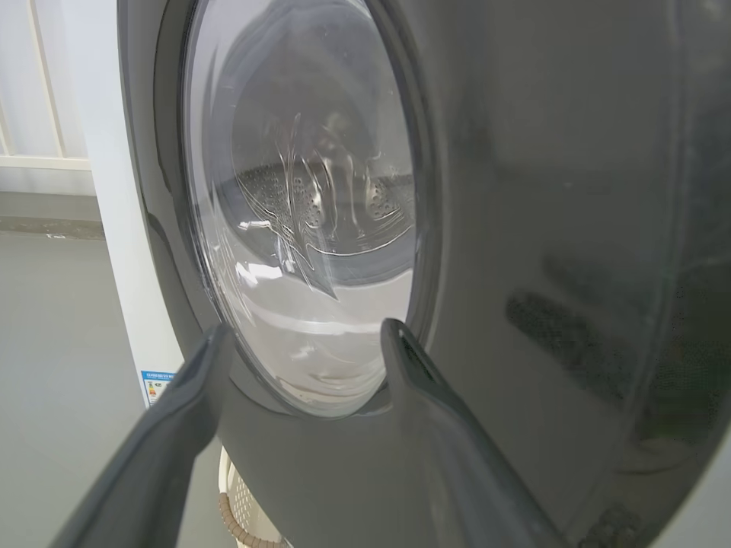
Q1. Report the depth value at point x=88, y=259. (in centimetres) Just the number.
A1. 99.5

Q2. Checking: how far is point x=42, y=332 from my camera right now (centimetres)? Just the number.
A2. 72.1

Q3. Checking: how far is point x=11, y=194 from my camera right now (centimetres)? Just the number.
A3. 115.7

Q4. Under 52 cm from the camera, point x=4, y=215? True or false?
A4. false

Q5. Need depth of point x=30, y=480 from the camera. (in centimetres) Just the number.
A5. 47.3

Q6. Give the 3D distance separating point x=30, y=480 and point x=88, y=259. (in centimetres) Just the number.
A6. 70.3

